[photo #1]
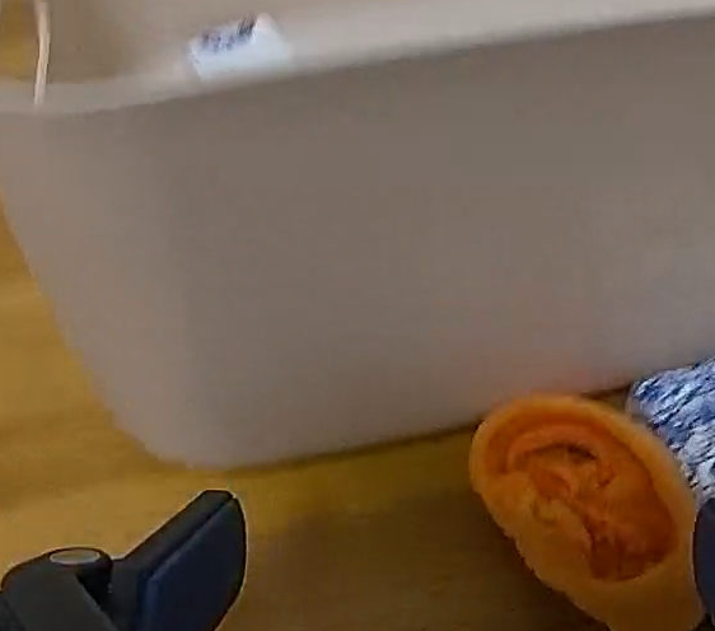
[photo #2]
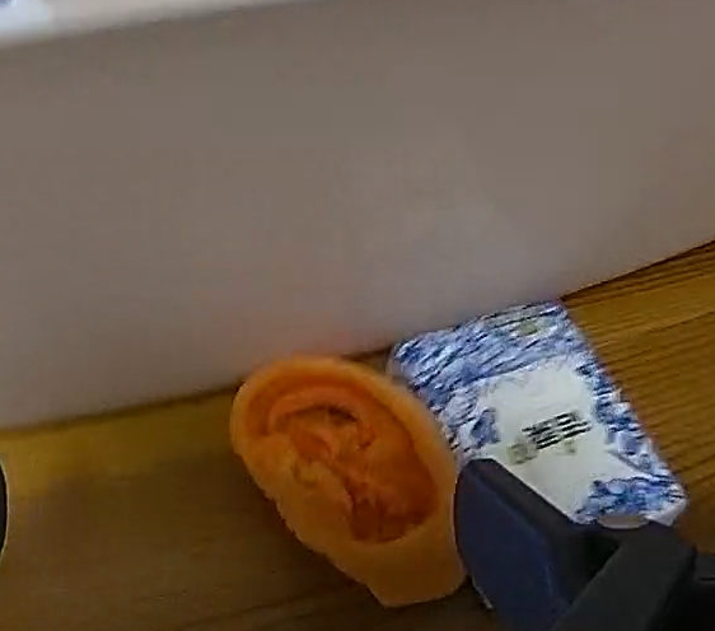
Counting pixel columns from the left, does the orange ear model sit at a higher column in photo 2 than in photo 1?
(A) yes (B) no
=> B
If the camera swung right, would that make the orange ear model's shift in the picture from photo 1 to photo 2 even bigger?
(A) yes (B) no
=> A
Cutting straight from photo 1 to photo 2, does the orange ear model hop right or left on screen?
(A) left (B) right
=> A
